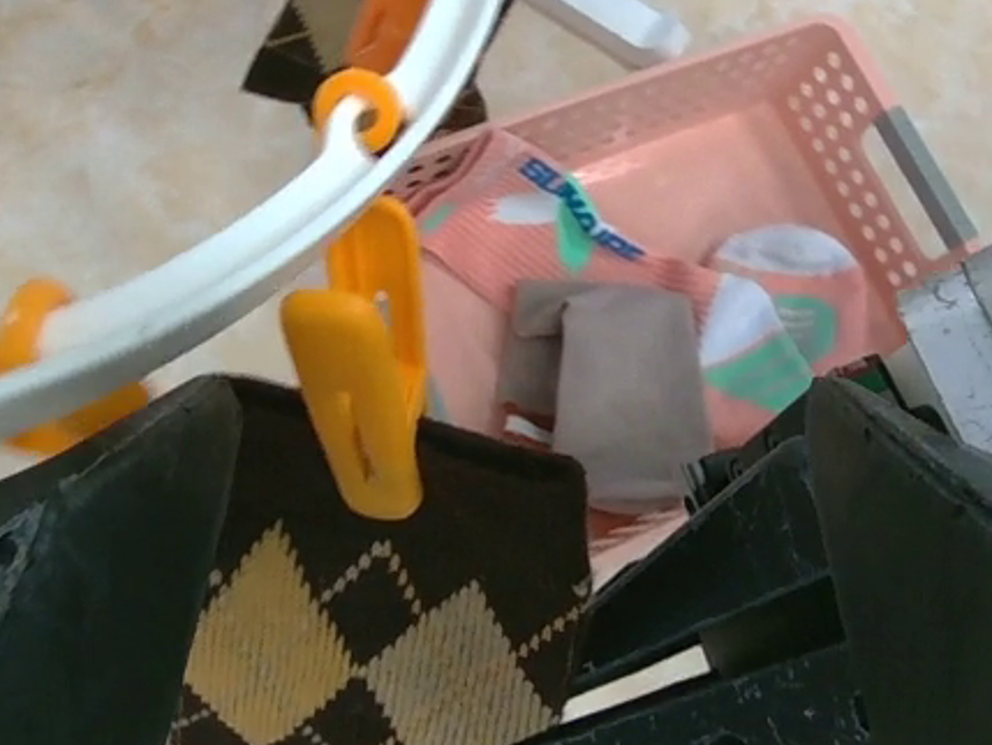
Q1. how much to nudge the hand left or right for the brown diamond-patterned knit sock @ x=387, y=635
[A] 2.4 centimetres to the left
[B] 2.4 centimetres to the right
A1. A

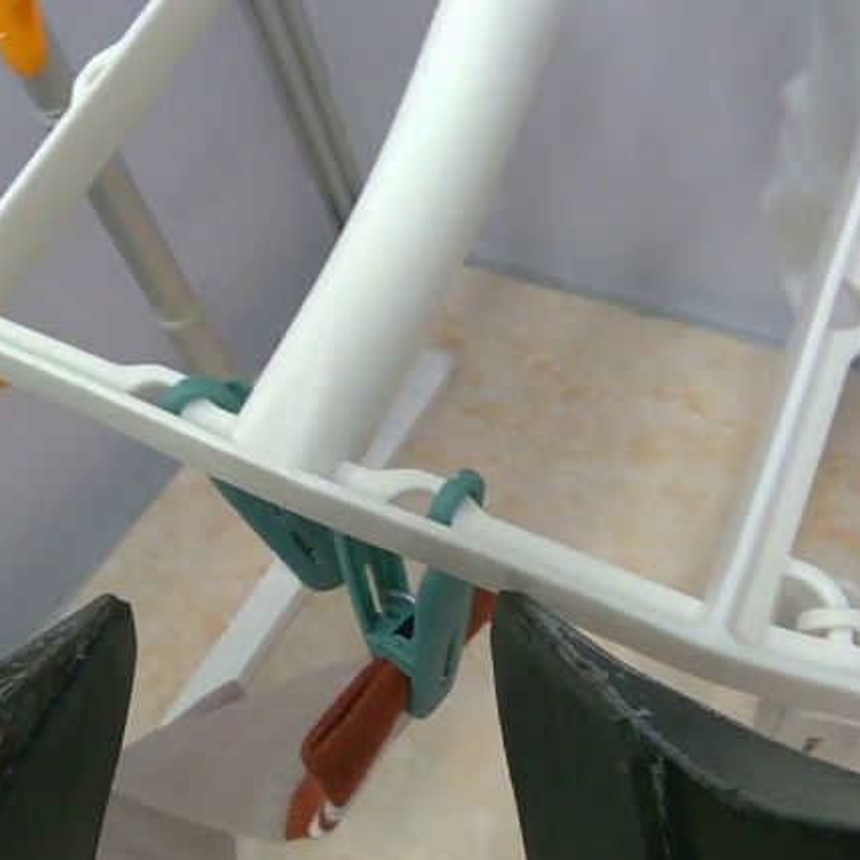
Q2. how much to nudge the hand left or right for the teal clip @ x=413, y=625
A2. 2.0 centimetres to the right

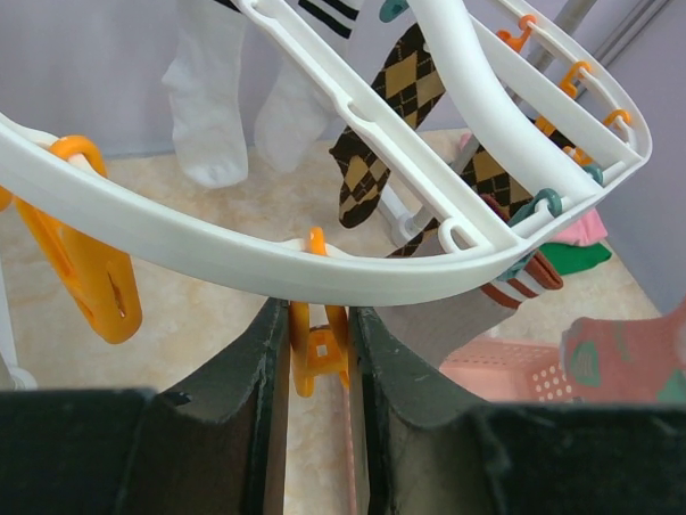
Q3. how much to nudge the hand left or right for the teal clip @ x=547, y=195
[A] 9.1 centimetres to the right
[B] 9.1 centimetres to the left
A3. A

